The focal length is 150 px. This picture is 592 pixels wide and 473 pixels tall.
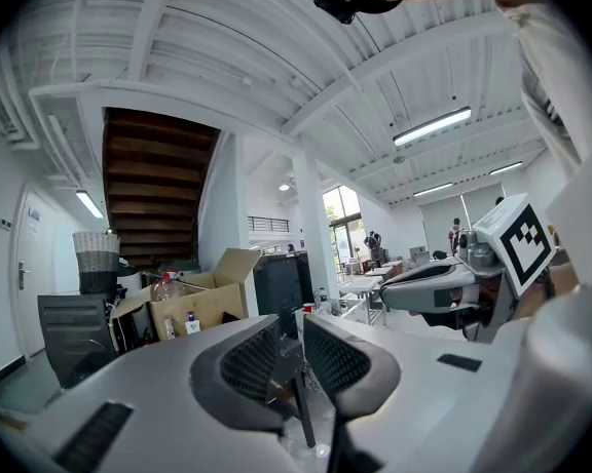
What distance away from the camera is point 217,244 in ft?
5.583

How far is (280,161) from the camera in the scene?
2.919 meters

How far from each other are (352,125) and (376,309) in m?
3.119

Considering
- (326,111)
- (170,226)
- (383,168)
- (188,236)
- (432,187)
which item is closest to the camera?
(326,111)

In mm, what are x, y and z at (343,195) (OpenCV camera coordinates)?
(1479, -1274, 4599)

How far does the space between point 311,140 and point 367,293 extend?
7.434 feet

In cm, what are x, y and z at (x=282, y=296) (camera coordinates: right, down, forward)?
(-13.8, 60.3, 149.1)

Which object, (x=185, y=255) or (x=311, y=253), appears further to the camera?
(x=185, y=255)

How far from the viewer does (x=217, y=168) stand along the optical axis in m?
1.816

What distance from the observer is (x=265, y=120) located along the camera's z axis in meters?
1.488

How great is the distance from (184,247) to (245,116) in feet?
7.423

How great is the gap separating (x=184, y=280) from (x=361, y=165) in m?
3.461

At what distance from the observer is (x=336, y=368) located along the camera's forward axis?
6.9cm

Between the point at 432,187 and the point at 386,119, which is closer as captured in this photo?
the point at 386,119

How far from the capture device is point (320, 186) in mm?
1952

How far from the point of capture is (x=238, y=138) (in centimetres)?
148.3

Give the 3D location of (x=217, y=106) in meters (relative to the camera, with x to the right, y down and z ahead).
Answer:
(-0.710, -1.206, 1.072)

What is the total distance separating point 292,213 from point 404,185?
3472 millimetres

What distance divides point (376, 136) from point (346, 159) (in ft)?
2.292

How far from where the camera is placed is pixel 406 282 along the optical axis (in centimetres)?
15.6

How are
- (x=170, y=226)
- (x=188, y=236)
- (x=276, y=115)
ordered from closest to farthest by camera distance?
1. (x=276, y=115)
2. (x=170, y=226)
3. (x=188, y=236)

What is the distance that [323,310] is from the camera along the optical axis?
1.329m

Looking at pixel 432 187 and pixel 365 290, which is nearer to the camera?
pixel 365 290
